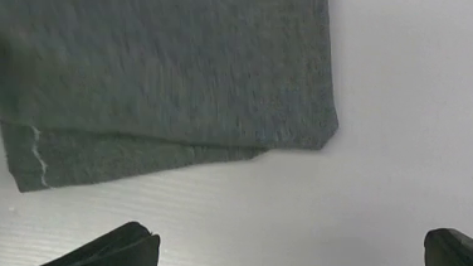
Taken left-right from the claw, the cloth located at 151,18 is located 9.9 cm to the left.
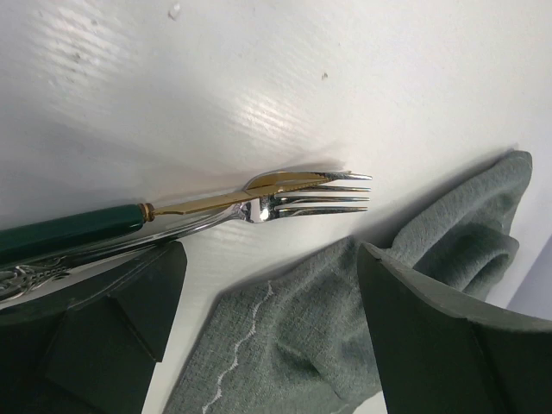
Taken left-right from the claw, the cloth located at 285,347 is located 0.8 cm to the right.
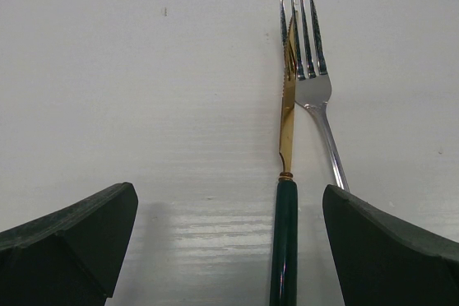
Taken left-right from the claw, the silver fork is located 5.3 cm to the right.
